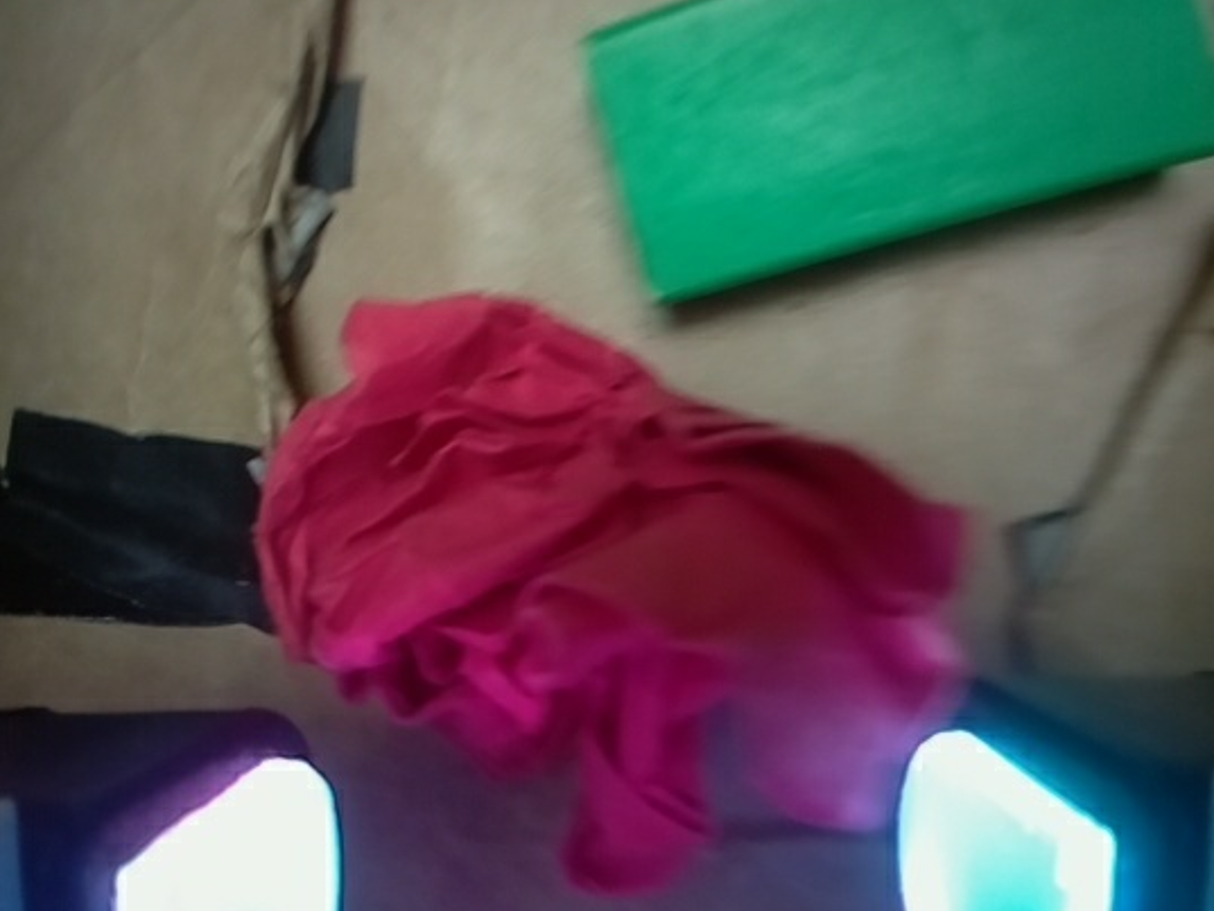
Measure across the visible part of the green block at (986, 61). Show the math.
True span ~ 5.9 cm
Edge pixels: (614, 164), (1194, 5)
Span in pixels = sqrt((1194 - 614)**2 + (164 - 5)**2) = 601 px
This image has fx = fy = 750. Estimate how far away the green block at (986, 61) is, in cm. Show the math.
Depth = focal length * true span / span in pixels = 750 * 5.9 / 601 = 7.4 cm
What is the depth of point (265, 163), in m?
0.092
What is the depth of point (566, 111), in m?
0.086
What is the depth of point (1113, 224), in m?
0.078
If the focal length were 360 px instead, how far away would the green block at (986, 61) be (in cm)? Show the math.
Depth = focal length * true span / span in pixels = 360 * 5.9 / 601 = 3.5 cm
